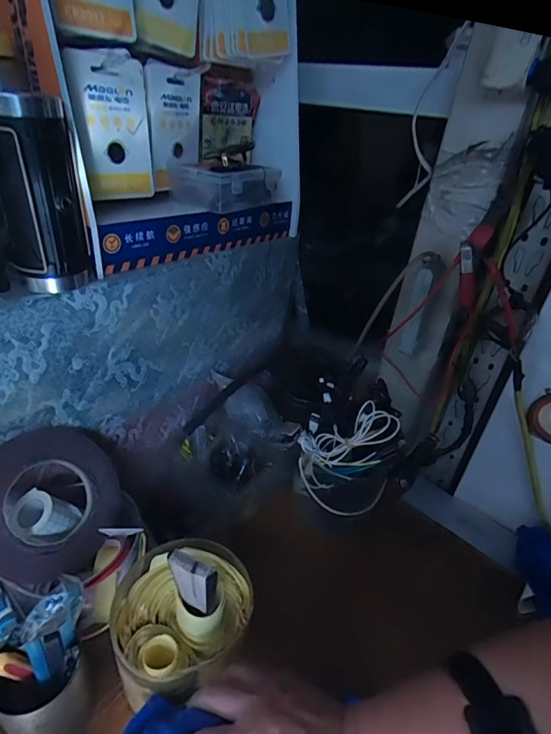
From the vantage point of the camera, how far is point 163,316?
19.32 inches

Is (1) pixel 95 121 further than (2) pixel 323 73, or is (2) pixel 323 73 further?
(2) pixel 323 73

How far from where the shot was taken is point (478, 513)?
632 millimetres

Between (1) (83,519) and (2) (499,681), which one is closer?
(2) (499,681)

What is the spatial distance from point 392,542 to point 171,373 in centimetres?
40.4

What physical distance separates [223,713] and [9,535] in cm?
23.4

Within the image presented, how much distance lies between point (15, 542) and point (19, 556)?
1.3 cm

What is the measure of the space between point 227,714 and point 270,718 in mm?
34

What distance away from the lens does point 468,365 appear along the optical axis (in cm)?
60.8

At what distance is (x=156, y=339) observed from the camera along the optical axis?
49.5cm

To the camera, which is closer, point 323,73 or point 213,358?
point 213,358

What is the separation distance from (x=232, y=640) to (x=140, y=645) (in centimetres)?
8.3

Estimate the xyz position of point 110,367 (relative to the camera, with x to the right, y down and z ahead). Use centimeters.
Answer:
(-18.2, 0.0, 45.9)

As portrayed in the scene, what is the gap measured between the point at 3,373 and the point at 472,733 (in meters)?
0.441

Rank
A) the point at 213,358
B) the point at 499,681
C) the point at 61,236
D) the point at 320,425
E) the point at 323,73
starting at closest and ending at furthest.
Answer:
the point at 499,681 → the point at 61,236 → the point at 320,425 → the point at 213,358 → the point at 323,73

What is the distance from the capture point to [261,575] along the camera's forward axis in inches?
19.69

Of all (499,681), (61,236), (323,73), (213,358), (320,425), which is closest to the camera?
(499,681)

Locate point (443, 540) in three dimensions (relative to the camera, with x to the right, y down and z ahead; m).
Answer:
(0.244, 0.252, 0.602)

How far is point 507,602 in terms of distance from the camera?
0.546 m

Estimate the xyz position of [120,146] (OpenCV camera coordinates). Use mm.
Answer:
(-160, -228, 430)

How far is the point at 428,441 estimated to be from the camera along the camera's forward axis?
57.3 centimetres

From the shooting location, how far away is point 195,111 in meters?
0.507

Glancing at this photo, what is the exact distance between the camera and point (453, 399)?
25.32 inches
